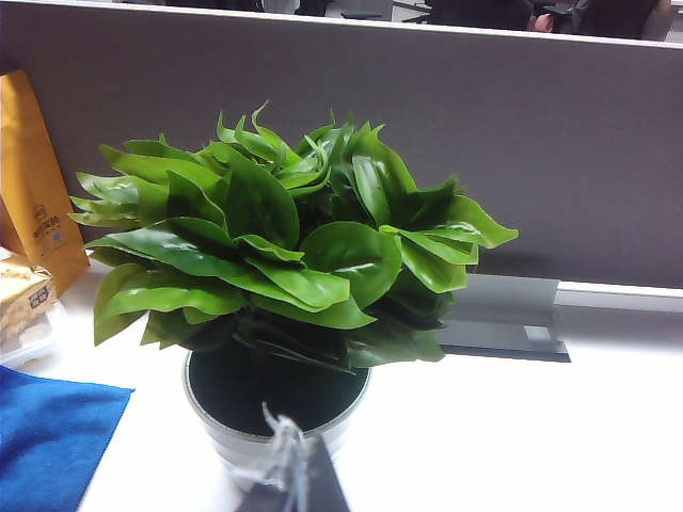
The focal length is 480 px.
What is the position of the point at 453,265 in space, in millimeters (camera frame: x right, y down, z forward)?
(59, 4, 277)

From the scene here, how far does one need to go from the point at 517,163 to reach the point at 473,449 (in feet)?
1.101

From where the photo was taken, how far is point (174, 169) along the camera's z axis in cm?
27.2

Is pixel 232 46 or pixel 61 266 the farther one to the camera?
pixel 61 266

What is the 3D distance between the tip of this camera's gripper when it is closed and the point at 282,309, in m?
0.145

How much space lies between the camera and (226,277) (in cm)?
24.3

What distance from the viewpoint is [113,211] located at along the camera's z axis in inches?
11.41

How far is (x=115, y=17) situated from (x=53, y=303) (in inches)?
13.17

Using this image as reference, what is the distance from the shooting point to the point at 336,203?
305 mm

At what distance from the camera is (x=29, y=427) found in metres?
0.479

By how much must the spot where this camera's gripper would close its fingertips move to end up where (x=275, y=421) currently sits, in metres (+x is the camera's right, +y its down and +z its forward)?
(-0.050, 0.093, 0.290)

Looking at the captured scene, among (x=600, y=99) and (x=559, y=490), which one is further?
(x=600, y=99)

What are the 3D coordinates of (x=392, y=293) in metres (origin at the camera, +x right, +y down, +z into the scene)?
(0.026, 0.023, 0.299)

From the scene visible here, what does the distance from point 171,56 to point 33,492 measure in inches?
17.88

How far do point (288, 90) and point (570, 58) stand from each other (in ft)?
1.008

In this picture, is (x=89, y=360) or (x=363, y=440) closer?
(x=363, y=440)

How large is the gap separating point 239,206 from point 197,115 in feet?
1.134

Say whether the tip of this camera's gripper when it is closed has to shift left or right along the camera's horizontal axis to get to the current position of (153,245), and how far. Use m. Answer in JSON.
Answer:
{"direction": "left", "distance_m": 0.091}

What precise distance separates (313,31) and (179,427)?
43.9cm

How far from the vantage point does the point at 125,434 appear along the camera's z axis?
0.500 metres

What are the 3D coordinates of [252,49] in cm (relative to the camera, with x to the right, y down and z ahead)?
(-10.6, -22.5, 52.6)

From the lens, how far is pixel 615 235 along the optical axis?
2.128 feet

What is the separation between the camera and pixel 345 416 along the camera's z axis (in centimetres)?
37.3

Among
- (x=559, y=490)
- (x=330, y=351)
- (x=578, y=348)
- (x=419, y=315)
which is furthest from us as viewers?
(x=578, y=348)

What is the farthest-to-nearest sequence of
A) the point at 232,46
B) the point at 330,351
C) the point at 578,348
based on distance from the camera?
the point at 578,348 → the point at 232,46 → the point at 330,351

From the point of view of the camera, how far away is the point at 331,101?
0.559 meters

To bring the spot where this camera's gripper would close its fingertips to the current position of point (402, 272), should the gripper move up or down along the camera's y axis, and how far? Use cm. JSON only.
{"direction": "up", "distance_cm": 2.9}
